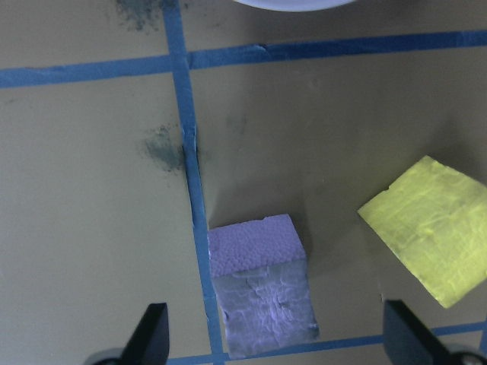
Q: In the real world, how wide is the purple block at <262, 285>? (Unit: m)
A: Around 0.05 metres across.
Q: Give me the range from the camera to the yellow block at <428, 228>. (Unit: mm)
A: 202 millimetres from the camera.
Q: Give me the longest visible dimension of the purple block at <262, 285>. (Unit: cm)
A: Somewhere around 8 centimetres.
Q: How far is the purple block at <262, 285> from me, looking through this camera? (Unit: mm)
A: Roughly 204 millimetres from the viewpoint.
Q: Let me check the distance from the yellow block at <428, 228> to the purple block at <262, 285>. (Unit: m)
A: The distance is about 0.10 metres.
